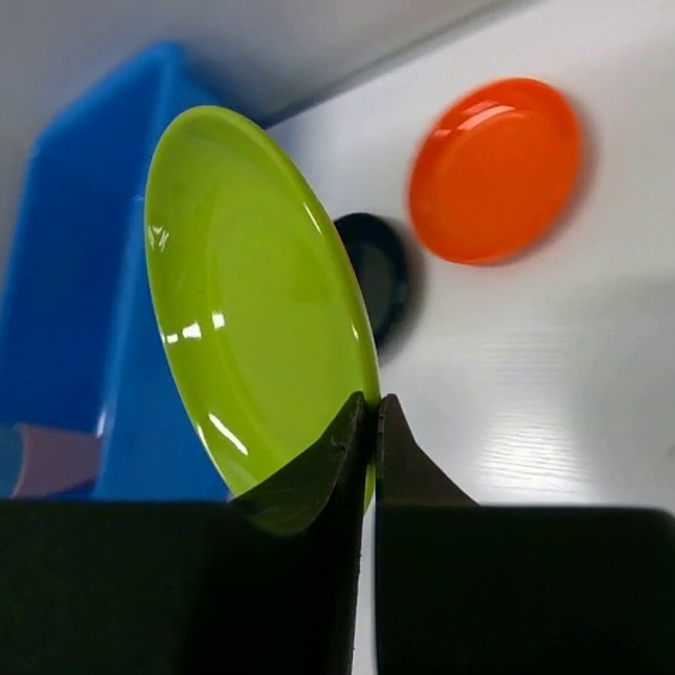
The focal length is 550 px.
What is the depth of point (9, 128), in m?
0.742
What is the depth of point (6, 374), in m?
0.690
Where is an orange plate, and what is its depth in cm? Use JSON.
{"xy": [494, 169], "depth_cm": 43.6}
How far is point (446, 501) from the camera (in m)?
0.078
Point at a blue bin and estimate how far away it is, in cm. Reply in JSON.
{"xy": [76, 364], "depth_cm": 75.1}
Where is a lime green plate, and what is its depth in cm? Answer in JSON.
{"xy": [258, 298], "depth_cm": 21.1}
